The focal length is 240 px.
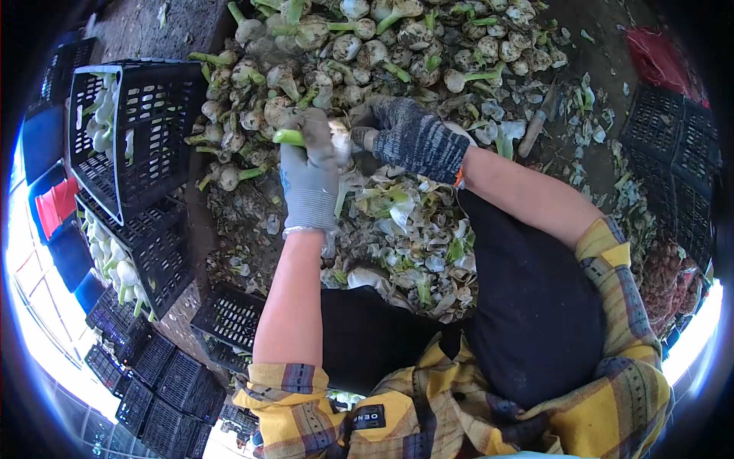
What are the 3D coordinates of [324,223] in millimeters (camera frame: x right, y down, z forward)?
(-44, -3, 230)

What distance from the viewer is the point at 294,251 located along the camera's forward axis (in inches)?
8.83

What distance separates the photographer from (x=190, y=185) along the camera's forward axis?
1.590 ft

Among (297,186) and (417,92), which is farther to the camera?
(417,92)

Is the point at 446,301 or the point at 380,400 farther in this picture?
the point at 446,301

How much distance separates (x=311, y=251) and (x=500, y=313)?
18.9 cm

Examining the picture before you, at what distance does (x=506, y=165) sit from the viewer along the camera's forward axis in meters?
0.191

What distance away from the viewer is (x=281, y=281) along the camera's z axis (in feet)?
0.734

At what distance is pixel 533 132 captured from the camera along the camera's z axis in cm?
39.8

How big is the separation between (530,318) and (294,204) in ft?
0.764

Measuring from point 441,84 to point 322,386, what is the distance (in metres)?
0.533

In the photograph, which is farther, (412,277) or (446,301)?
(412,277)

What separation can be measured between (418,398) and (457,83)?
19.15 inches

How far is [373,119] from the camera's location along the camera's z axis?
9.20 inches

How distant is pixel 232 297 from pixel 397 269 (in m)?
0.598

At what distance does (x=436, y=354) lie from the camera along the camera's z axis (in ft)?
1.051

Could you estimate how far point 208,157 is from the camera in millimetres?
501

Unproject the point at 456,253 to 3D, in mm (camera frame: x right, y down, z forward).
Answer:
(181, 54, 465)

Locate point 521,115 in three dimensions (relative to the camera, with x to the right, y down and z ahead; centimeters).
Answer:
(34.6, -25.3, 40.8)

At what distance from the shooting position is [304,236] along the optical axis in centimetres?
22.6

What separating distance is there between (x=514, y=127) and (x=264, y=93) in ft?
1.713
